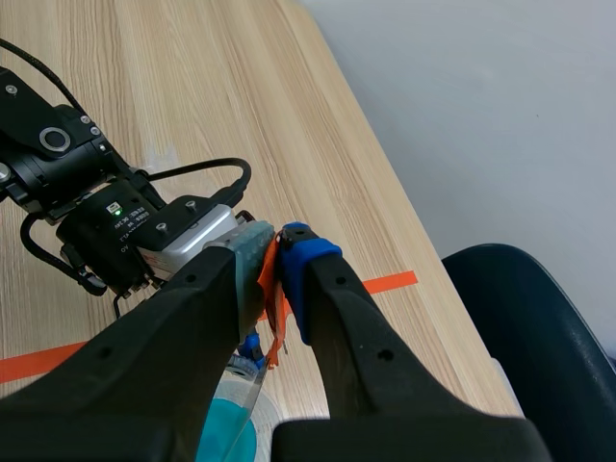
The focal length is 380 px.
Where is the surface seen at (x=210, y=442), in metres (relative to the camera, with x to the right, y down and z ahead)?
(-0.094, 0.195, 0.340)

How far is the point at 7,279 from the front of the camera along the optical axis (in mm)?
354

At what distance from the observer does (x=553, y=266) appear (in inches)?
49.90

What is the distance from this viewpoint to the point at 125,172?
248 mm

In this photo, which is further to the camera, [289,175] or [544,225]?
[544,225]

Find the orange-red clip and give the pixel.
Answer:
(269, 286)

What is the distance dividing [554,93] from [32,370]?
1.037 metres

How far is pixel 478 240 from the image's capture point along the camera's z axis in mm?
1257

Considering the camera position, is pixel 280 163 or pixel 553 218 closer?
pixel 280 163

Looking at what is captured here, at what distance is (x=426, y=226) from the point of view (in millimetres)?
1273

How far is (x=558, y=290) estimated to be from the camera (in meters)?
0.542

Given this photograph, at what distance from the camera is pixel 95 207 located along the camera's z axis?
227 mm

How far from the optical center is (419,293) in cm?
53.9

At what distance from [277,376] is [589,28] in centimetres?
86.7

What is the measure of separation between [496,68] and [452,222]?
0.522 meters

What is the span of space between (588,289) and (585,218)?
0.380 meters

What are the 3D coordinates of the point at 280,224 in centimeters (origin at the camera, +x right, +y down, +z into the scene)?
(-4.5, -0.6, 50.8)

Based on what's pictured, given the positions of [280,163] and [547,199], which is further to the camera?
[547,199]
